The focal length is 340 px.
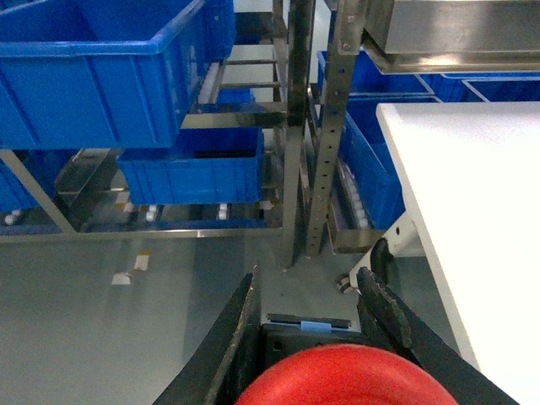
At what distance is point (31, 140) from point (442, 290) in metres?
0.651

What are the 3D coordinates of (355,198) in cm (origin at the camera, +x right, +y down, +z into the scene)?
(23.0, -3.6, 101.6)

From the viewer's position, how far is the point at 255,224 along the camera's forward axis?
103.3 centimetres

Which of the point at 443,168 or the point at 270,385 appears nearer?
the point at 270,385

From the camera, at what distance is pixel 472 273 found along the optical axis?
0.386 m

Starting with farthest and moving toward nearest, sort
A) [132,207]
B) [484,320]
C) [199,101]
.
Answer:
[132,207]
[199,101]
[484,320]

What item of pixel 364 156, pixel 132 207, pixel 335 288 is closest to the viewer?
pixel 364 156

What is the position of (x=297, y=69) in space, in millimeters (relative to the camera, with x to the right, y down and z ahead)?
(36, -270, 649)

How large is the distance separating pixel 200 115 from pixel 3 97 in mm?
310

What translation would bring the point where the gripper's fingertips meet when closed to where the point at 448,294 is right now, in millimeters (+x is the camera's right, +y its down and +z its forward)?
(178, 69, 272)

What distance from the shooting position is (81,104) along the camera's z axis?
518 mm

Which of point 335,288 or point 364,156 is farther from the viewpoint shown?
point 335,288

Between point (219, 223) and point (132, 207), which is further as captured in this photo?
point (132, 207)

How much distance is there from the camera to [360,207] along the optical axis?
0.989 m

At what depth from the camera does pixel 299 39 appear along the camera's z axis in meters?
0.608

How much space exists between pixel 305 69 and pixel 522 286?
1.647 ft

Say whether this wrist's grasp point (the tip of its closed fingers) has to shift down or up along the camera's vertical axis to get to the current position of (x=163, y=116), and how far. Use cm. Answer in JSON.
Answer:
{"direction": "up", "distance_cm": 17.3}

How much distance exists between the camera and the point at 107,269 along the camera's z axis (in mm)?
1231

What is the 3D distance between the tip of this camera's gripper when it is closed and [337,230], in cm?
83.3

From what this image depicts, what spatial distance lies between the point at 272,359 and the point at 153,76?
50.0cm

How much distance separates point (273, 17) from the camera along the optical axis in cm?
117.3

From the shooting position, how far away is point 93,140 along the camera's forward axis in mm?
563

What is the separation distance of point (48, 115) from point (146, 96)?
16.4cm

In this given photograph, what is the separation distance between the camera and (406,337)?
70 mm

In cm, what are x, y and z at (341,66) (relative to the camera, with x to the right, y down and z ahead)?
(12.3, -28.3, 66.5)

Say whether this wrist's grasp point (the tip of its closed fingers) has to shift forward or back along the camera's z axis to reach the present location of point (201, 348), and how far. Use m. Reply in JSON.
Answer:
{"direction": "back", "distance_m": 0.032}

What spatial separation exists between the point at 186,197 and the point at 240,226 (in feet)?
0.651
